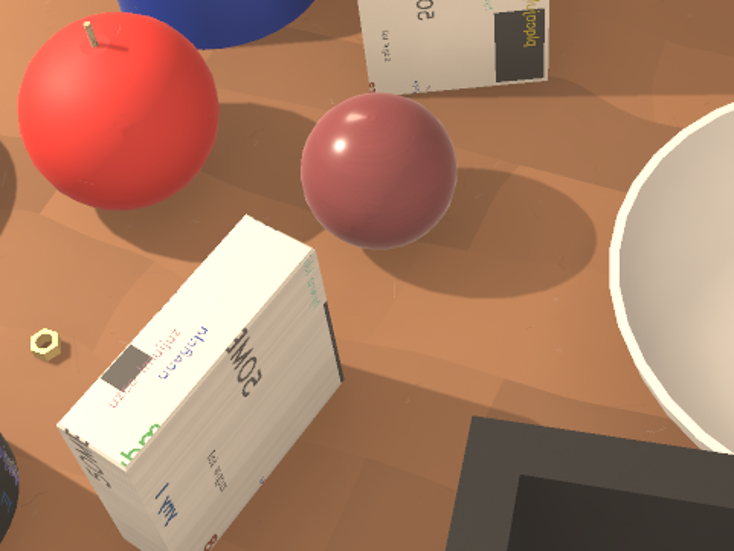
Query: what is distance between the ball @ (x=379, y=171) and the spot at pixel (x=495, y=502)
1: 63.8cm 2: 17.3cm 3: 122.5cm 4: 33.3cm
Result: 2: 17.3cm
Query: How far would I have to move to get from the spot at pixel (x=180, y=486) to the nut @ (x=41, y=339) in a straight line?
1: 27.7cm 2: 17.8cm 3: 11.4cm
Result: 3: 11.4cm
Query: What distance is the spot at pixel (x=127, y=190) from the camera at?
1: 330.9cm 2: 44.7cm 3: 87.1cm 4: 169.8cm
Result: 2: 44.7cm
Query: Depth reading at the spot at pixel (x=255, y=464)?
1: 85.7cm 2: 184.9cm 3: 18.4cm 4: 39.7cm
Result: 4: 39.7cm
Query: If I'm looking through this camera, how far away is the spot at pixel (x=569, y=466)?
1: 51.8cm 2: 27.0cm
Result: 2: 27.0cm
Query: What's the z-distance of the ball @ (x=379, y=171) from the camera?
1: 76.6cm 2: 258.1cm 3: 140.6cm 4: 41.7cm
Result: 4: 41.7cm
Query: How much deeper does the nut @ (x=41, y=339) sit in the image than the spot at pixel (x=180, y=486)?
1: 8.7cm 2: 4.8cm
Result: 1: 8.7cm
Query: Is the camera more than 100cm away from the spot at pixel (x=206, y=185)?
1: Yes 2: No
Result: 2: No
